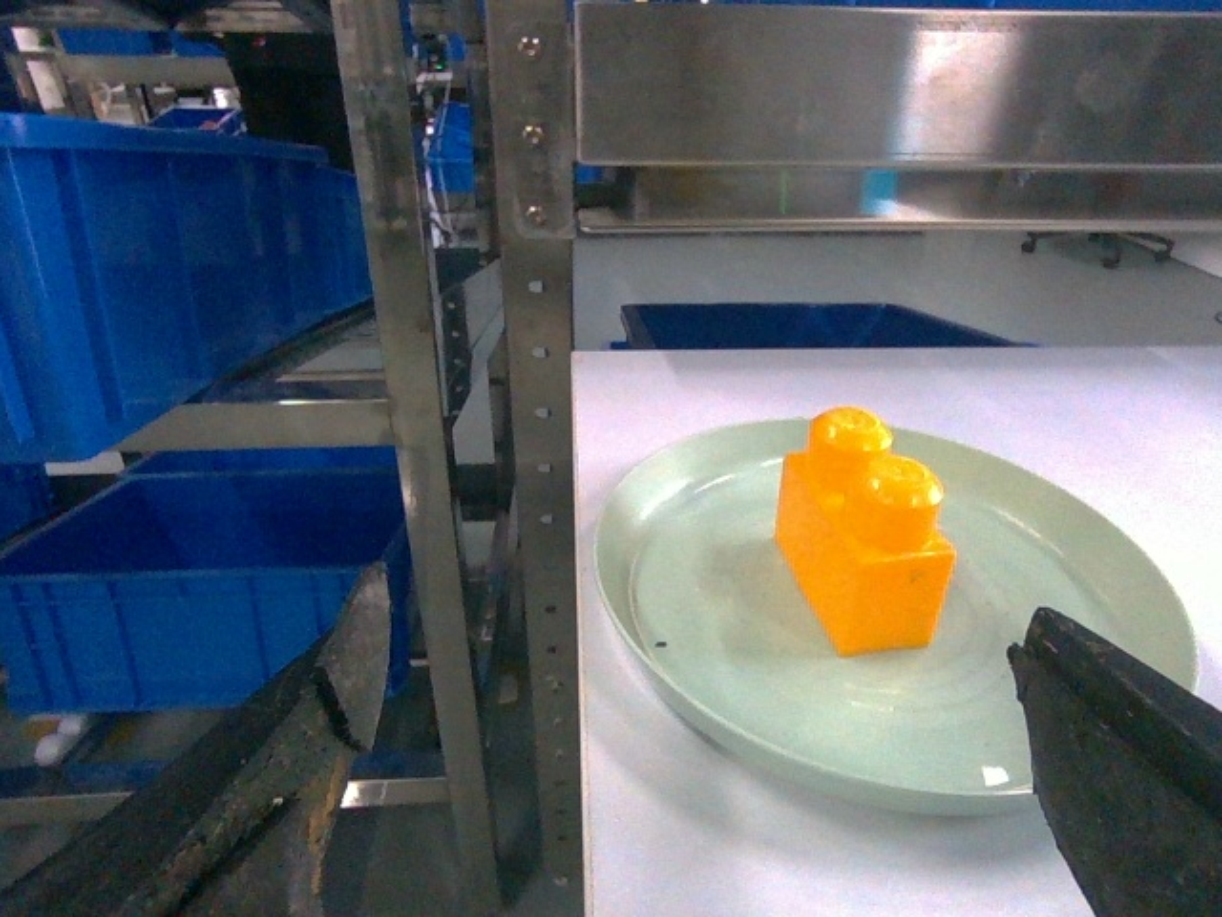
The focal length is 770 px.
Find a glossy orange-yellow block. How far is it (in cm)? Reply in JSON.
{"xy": [867, 553], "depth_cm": 22.0}
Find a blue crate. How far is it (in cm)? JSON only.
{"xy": [90, 602], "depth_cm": 77.4}
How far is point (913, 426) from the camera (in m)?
0.380
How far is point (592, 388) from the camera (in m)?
0.408
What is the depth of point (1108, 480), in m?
0.340
